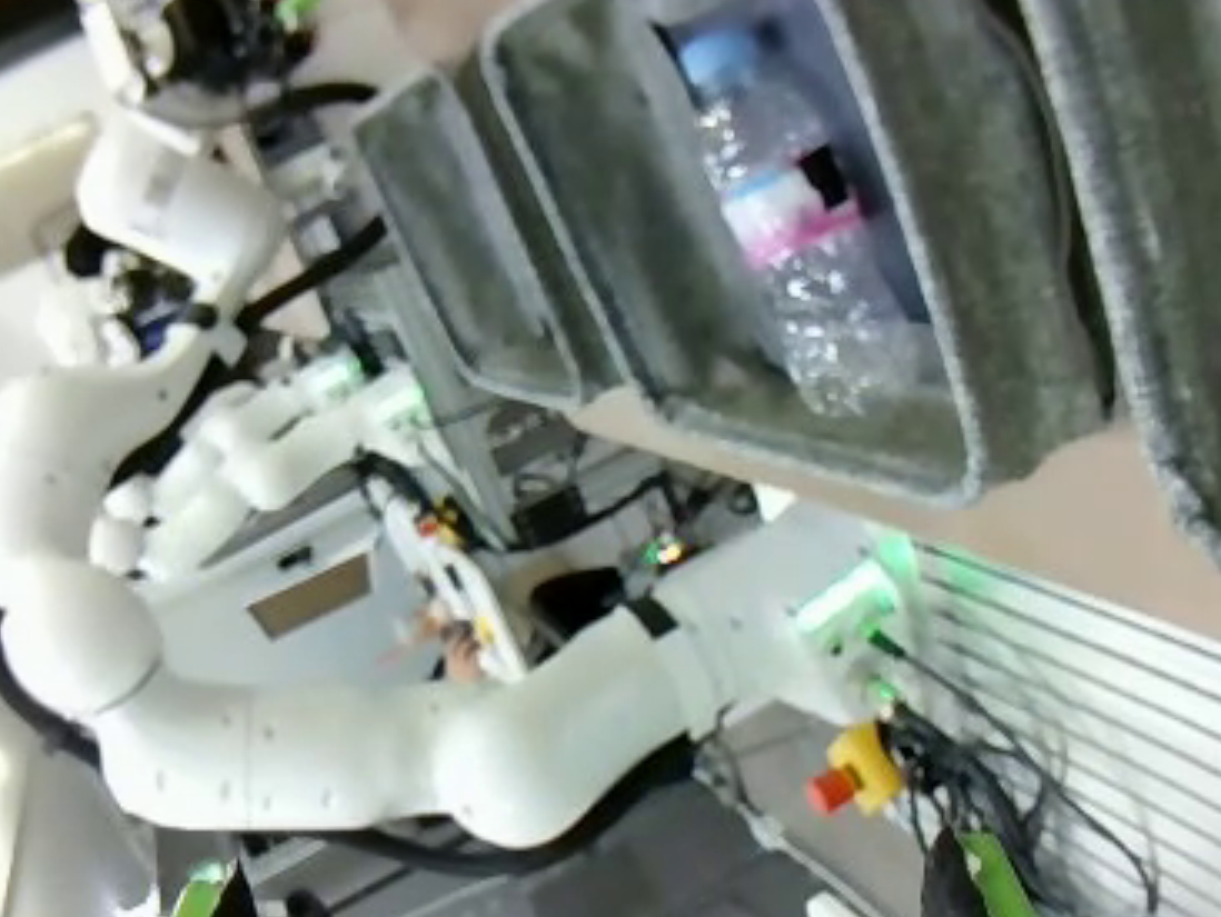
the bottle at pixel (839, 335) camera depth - 48.5 centimetres
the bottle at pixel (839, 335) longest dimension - 17.5 centimetres
